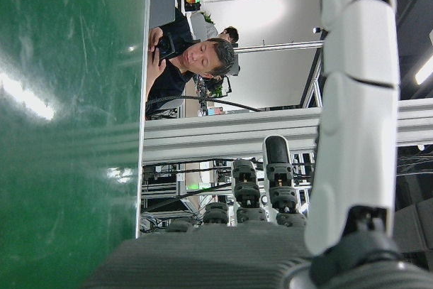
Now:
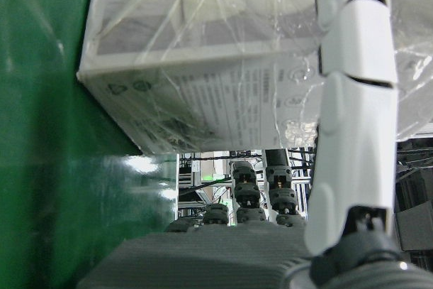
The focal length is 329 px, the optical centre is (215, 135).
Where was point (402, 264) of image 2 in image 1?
on the gripper
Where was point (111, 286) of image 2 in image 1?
on the gripper
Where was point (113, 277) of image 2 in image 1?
on the gripper
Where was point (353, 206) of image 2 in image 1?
on the gripper
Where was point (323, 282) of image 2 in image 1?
on the gripper
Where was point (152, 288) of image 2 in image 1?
on the gripper
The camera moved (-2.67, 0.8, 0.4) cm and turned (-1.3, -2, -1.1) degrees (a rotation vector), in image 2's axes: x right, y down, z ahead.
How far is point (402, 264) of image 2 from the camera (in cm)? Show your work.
Match in image 1: it moves with the camera, so can't triangulate
Depth by eye ~ 6.2 cm
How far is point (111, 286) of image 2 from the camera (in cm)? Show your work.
Match in image 1: it moves with the camera, so can't triangulate
Depth by eye ~ 7.9 cm
